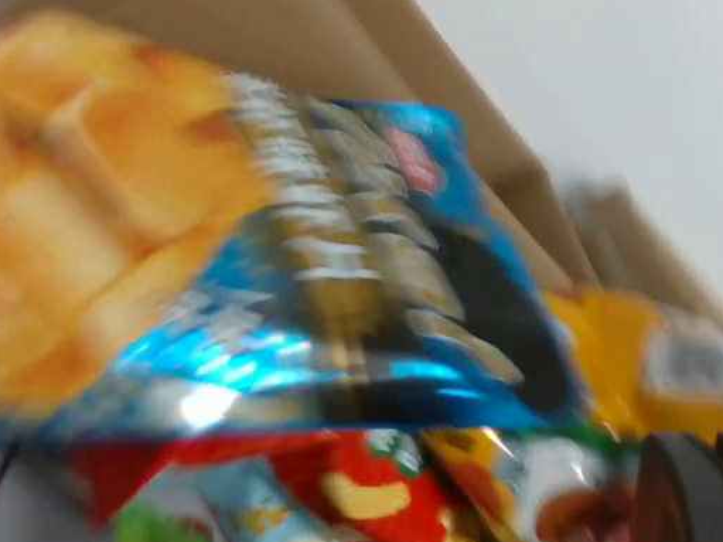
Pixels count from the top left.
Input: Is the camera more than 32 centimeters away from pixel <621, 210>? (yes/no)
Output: Yes
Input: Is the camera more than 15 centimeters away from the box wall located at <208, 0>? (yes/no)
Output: Yes
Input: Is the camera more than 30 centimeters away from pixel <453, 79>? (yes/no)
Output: Yes
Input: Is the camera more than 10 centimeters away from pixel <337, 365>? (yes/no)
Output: Yes
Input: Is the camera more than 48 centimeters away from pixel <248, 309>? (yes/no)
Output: No
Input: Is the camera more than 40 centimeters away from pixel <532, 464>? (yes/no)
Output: No
